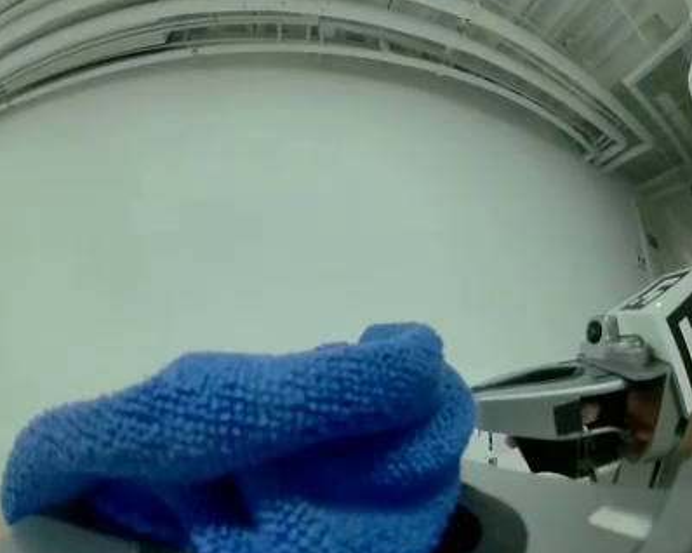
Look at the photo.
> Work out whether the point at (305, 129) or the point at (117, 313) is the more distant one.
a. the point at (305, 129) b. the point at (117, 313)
a
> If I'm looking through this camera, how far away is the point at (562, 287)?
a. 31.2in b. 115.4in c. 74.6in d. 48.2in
d
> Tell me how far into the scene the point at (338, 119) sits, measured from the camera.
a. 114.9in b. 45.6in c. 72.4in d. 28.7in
b
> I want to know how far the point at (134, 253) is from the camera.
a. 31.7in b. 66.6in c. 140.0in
a
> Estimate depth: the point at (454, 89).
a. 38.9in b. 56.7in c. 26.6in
b
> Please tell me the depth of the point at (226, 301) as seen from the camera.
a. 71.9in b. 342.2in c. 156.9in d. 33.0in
d
